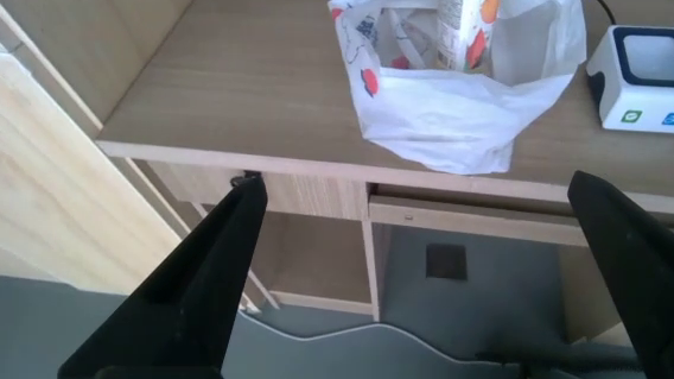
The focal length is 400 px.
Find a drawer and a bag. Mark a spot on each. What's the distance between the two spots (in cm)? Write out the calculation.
Drawer: pixel (330, 197), depth ≈ 52.4 cm
Bag: pixel (446, 118), depth ≈ 38.4 cm
Gap in the image plane ≈ 15.0 cm
Depth gap = 52.4 − 38.4 = 14.0 cm
Total distance = √(gap in the image plane² + depth gap²) = √(15.0² + 14.0²) = 20.5 cm
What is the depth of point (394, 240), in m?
1.177
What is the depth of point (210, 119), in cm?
47.5
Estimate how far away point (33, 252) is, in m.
0.853
